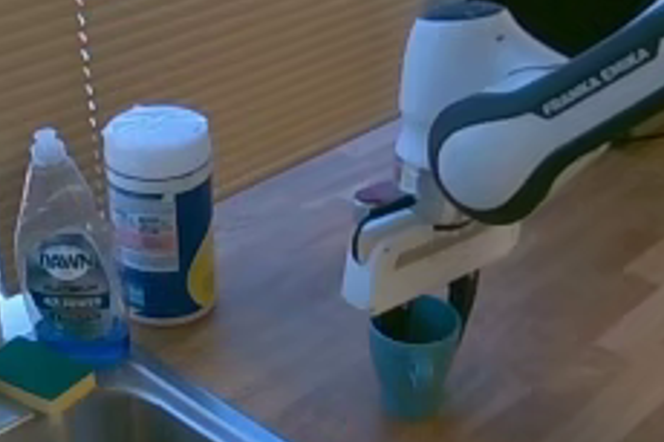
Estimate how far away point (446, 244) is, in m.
1.031
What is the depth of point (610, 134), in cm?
78.9
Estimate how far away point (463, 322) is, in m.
1.105
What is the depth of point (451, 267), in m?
1.045
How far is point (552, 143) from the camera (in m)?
0.809
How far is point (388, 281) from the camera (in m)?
0.994
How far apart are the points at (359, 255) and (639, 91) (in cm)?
29.0
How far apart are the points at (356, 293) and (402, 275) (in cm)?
4.4
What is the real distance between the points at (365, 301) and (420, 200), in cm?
9.8
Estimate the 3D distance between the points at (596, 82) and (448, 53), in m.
0.166
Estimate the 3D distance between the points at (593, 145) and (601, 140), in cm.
0.7
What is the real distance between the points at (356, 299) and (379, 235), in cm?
6.1
